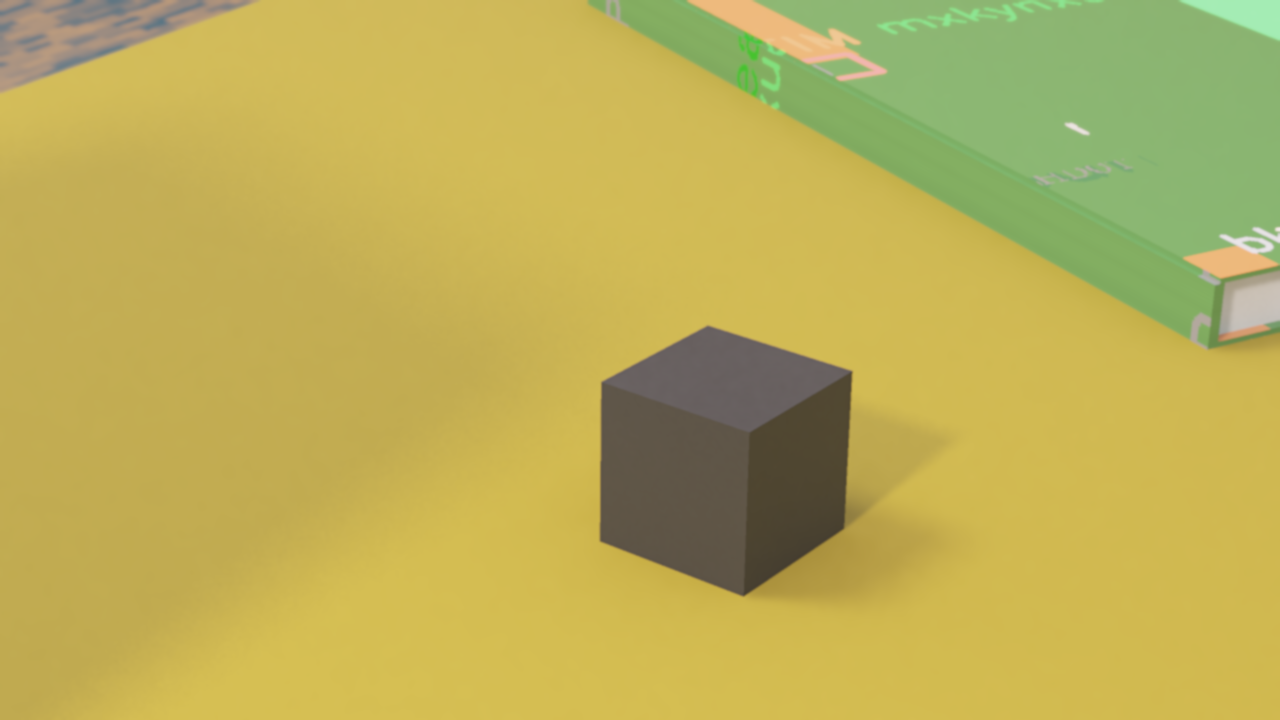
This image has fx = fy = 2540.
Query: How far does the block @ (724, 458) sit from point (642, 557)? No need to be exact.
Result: 1 inch.
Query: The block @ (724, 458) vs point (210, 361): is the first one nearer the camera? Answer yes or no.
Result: Yes.
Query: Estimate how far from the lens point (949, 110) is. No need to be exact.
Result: 18 inches.
